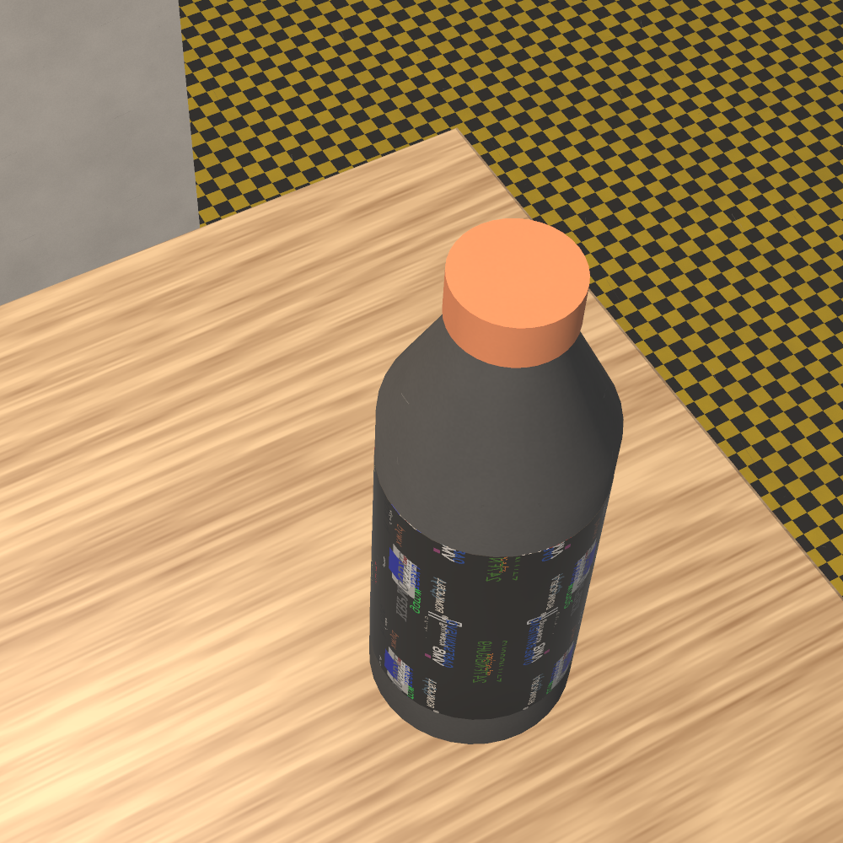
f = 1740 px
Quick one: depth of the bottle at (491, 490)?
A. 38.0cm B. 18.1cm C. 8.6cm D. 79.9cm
A
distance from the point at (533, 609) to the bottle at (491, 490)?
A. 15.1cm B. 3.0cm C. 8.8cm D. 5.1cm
D
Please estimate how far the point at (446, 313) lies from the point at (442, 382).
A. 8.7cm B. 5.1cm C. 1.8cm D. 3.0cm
C
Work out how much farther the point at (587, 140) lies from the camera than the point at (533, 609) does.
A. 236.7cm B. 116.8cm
B
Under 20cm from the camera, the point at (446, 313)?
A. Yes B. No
B
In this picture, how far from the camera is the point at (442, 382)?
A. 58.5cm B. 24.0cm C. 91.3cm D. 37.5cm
D
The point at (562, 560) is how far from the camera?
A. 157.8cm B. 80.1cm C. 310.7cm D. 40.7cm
D
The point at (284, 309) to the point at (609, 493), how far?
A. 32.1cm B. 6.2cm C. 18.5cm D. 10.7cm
C
